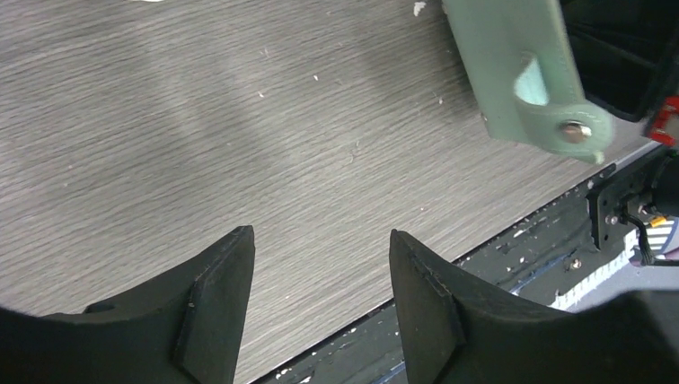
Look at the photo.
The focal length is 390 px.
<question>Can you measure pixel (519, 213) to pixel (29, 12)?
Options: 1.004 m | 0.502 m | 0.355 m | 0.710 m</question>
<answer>0.355 m</answer>
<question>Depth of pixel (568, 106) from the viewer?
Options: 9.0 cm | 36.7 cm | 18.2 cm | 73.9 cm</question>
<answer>18.2 cm</answer>
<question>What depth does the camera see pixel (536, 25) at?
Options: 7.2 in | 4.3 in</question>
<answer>7.2 in</answer>
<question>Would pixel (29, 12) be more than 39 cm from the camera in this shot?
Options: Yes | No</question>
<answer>No</answer>
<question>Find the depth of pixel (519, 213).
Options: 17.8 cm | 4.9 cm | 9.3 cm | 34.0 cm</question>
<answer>34.0 cm</answer>
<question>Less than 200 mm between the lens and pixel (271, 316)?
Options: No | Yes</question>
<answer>No</answer>
